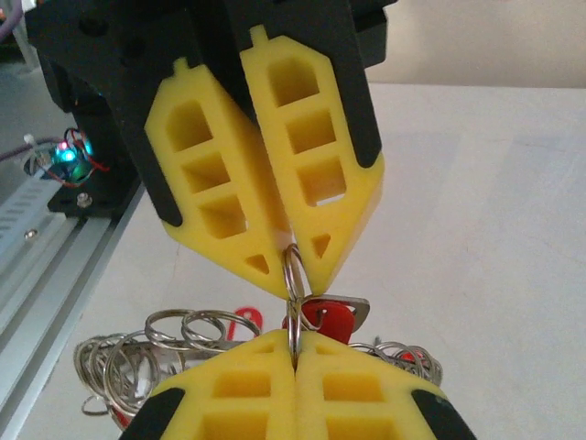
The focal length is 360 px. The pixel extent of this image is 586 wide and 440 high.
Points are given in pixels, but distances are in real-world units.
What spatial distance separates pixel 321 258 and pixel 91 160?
0.356 meters

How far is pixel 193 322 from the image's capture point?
24.5 cm

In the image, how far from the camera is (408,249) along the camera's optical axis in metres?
0.305

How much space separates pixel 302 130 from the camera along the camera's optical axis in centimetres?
8.6

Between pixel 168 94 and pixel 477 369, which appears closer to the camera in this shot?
pixel 168 94

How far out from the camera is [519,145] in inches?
17.31

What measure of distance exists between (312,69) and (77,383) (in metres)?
0.233

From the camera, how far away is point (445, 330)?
24.7 cm

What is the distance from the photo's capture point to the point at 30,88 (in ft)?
1.816

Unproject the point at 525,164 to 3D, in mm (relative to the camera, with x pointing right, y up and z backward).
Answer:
(267, 63, -407)

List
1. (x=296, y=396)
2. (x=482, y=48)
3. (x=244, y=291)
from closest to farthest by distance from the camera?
(x=296, y=396) < (x=244, y=291) < (x=482, y=48)

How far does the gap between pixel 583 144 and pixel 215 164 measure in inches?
20.79

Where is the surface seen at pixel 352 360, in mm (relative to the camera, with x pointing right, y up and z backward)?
(13, -29, -74)

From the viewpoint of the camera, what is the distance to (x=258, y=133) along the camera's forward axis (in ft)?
0.354

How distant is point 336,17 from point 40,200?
371 millimetres

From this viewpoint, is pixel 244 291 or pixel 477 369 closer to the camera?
pixel 477 369

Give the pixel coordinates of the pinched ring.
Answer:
(293, 275)

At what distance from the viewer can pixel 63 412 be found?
20.3cm
